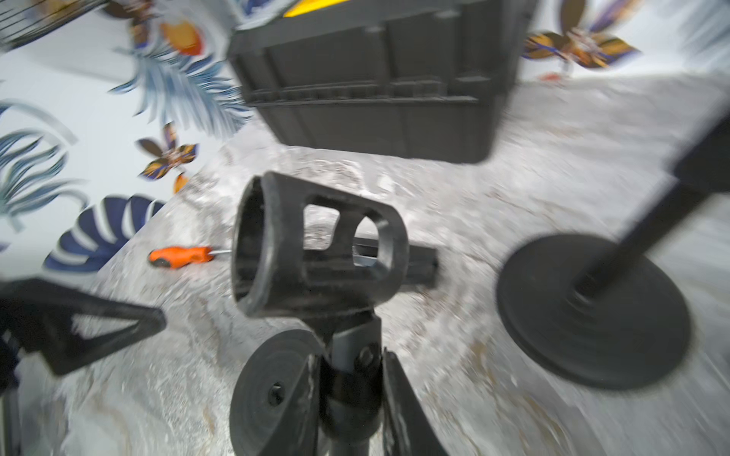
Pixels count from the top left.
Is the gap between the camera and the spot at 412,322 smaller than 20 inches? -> yes
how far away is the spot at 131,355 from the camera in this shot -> 13.2 inches
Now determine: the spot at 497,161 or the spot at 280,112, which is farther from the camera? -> the spot at 280,112
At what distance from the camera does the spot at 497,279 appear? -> 8.9 inches
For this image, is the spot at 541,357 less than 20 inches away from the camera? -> yes
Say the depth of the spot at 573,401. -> 6.9 inches
